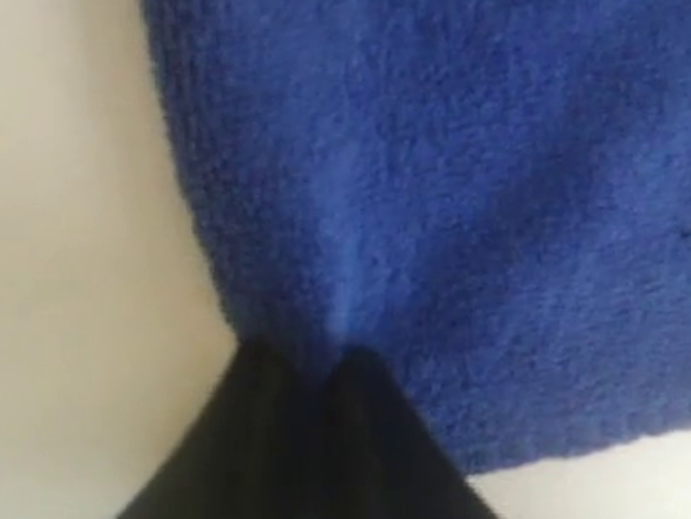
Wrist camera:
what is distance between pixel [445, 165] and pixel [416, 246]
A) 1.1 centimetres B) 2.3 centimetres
A)
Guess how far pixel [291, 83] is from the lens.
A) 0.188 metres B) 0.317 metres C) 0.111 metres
C)
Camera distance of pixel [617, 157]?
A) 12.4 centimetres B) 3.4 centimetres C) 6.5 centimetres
A)
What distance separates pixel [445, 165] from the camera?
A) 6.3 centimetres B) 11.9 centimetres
B)
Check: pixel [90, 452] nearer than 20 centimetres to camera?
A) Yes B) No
A)
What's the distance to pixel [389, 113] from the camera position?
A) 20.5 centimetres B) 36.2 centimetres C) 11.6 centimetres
C)
